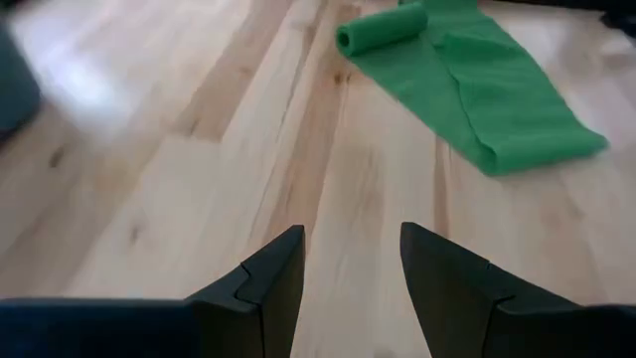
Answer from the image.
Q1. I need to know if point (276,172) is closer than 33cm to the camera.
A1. yep

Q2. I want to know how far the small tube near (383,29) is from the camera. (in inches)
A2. 12.8

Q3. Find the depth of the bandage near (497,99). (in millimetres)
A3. 292

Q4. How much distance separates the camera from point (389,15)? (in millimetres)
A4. 330

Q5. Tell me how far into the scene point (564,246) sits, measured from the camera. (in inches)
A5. 8.1

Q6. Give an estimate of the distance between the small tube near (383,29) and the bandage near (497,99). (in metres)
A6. 0.131

